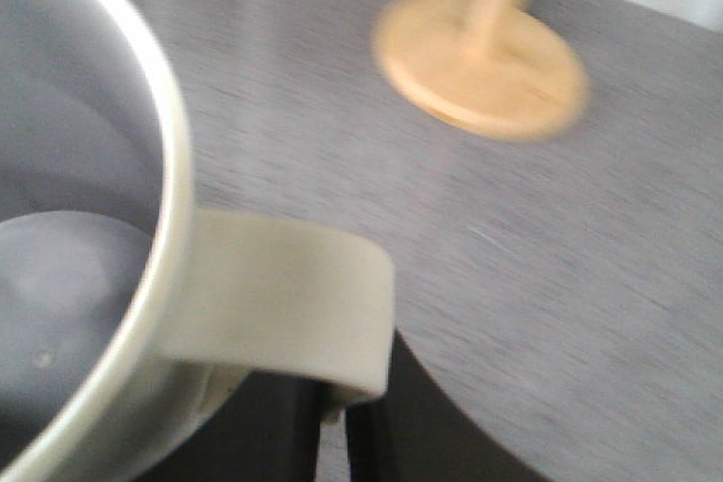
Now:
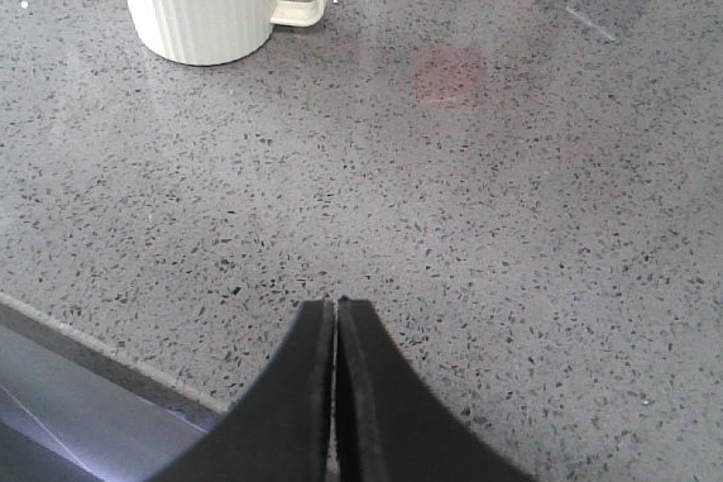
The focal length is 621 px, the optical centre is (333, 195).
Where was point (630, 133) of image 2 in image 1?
out of view
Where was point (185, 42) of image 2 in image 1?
out of view
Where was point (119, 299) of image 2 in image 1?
out of view
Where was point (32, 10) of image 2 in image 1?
out of view
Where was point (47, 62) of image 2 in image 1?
out of view
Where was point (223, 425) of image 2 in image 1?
on the gripper
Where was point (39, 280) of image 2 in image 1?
out of view
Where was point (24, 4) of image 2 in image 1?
out of view
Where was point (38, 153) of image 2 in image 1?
out of view
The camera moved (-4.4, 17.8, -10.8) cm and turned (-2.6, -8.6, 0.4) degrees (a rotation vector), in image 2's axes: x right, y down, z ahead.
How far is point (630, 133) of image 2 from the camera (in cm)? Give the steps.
Match in image 1: out of view, so can't triangulate
Estimated depth: about 30.6 cm
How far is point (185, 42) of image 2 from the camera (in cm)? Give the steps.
Match in image 1: out of view, so can't triangulate
Estimated depth: about 30.7 cm
